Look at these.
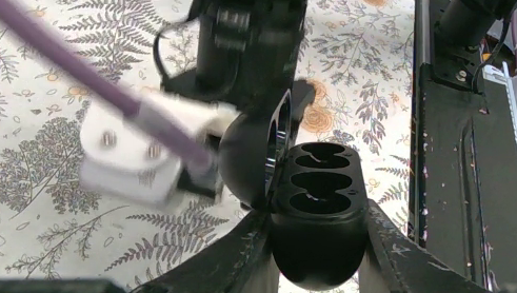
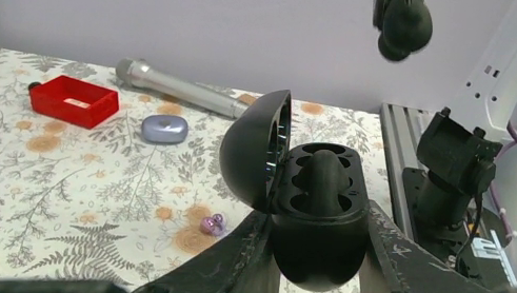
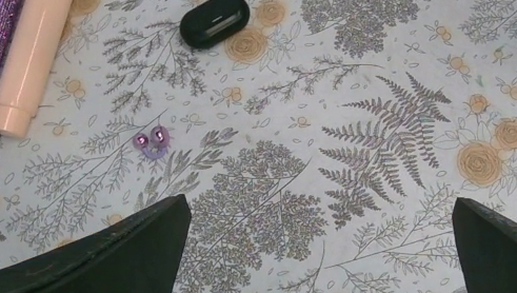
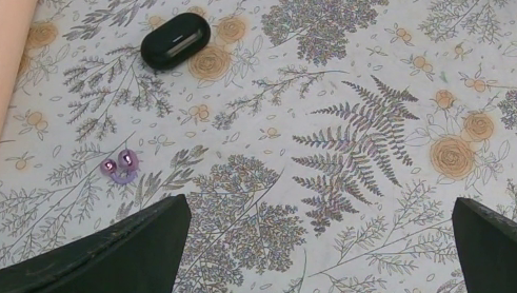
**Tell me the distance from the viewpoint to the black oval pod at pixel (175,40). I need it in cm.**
41.8 centimetres.

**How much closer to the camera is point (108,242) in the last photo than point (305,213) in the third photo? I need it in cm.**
26.7 centimetres.

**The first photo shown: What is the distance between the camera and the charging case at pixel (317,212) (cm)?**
10.9 centimetres.

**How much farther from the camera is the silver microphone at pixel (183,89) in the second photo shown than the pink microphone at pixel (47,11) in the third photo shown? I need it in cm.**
32.5 centimetres.

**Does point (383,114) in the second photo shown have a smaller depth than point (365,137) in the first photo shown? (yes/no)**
No.

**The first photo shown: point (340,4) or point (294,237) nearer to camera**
Point (294,237).

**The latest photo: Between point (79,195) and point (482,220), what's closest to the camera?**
Point (482,220).

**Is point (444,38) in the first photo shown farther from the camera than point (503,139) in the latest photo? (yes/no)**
Yes.

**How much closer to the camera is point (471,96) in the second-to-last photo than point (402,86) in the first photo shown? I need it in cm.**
13.0 centimetres.

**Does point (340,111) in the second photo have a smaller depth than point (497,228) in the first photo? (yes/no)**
No.

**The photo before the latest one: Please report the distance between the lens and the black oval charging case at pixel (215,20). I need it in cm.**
41.3 centimetres.

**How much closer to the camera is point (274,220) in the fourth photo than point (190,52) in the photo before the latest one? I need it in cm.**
6.2 centimetres.

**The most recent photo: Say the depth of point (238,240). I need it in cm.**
36.7 centimetres.

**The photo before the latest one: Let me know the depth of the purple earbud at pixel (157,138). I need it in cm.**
39.7 centimetres.

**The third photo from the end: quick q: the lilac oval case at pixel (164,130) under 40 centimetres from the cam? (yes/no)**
No.

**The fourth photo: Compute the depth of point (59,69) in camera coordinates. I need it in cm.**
44.1 centimetres.

